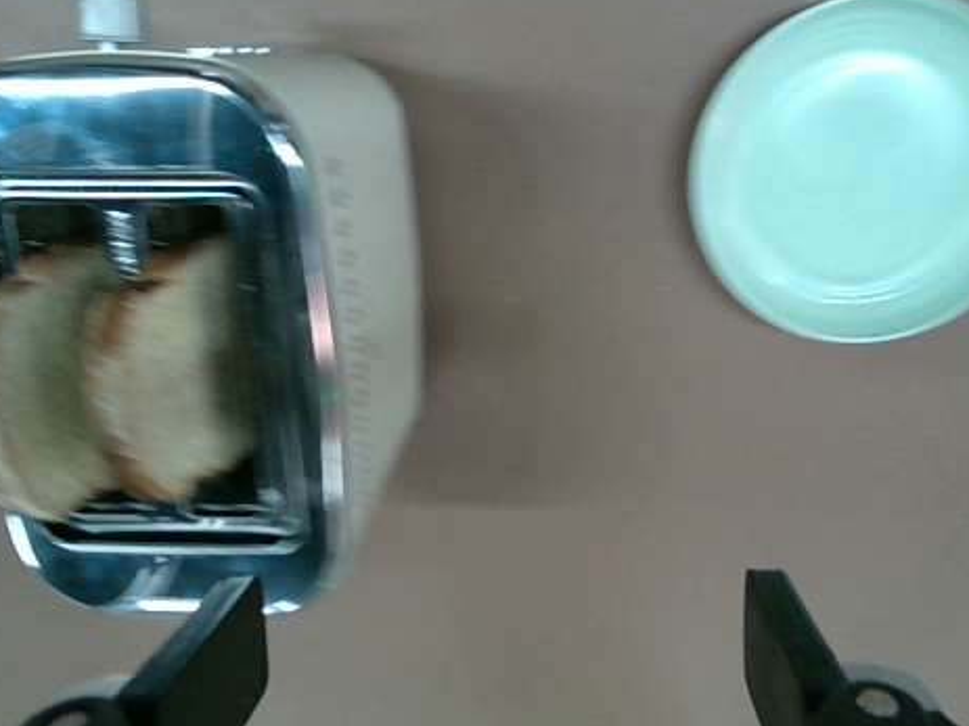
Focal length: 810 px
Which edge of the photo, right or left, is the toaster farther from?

right

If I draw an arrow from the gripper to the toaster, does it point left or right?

left

